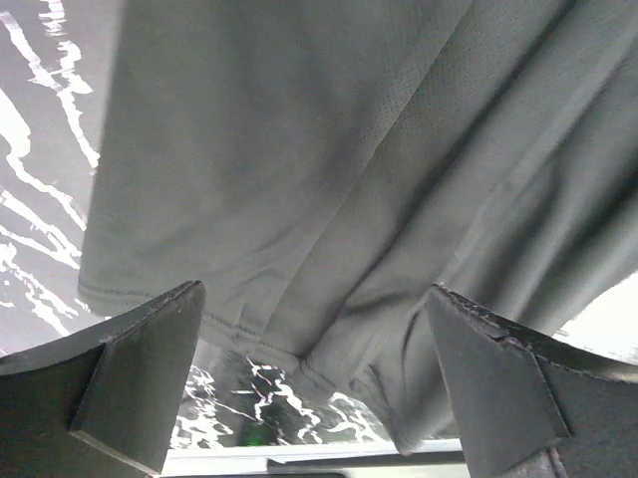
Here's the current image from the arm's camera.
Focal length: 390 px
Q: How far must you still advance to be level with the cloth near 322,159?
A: around 4.7 cm
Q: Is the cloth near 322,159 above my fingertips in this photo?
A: yes
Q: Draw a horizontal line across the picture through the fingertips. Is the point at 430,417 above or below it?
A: below
